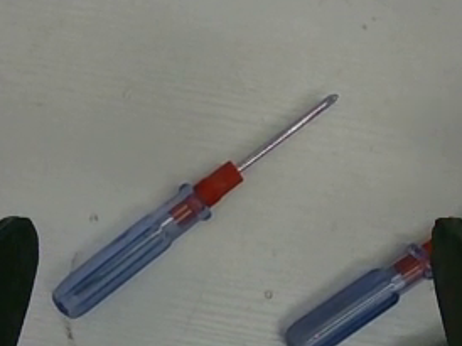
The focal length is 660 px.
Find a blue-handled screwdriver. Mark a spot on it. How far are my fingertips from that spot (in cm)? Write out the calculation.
Where the fingertips would meet: pixel (230, 232), depth ≈ 14.9 cm
Blue-handled screwdriver: pixel (112, 267), depth ≈ 29.7 cm
Forward = object depth − fingertip depth = 29.7 − 14.9 = 14.8 cm
Right of the fingertips ≈ -5.9 cm
Down from the fingertips ≈ 3.2 cm
Straight-line distance = √(forward² + right² + down²) = √(14.8² + (-5.9)² + 3.2²) = 16.3 cm
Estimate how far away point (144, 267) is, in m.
0.304
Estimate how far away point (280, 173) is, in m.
0.324
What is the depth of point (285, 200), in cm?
32.4
